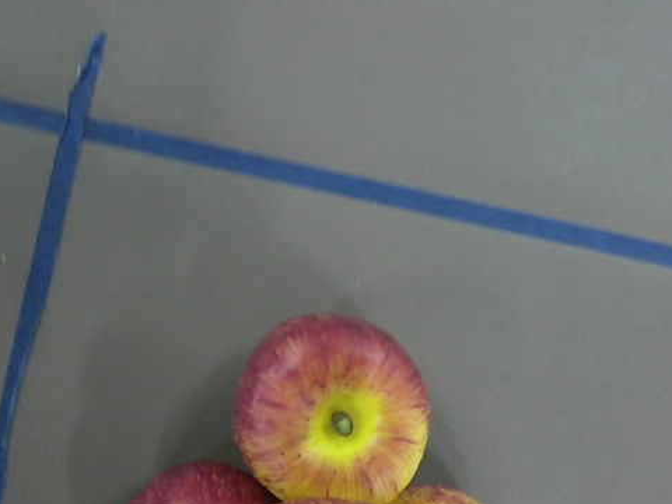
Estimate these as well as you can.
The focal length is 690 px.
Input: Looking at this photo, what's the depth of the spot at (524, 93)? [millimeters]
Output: About 294 millimetres.
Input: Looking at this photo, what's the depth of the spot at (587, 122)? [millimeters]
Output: About 295 millimetres.
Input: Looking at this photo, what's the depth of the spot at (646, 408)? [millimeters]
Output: About 286 millimetres.
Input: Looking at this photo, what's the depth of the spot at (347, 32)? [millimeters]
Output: About 292 millimetres.
